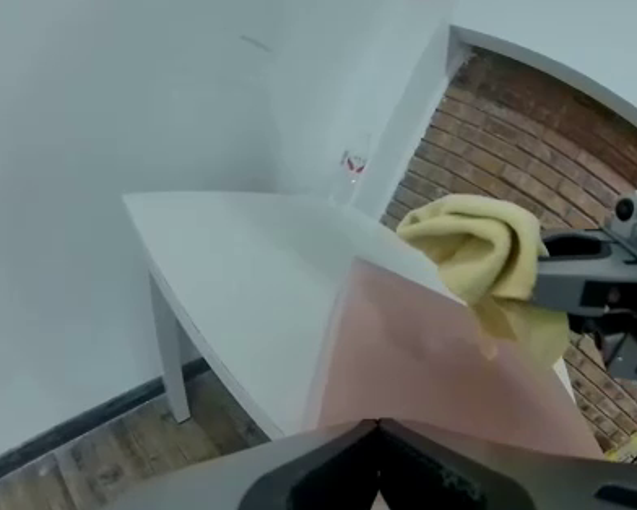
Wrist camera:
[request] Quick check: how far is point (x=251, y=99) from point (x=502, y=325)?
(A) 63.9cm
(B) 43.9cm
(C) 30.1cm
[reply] (A)
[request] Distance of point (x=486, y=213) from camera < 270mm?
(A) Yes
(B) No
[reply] (A)
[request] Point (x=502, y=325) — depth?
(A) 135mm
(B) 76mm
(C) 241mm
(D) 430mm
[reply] (A)
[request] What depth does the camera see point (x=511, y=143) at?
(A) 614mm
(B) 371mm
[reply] (A)
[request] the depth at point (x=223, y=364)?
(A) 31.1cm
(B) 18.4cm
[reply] (B)
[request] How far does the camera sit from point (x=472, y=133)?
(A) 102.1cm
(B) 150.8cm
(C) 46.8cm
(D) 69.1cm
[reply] (D)
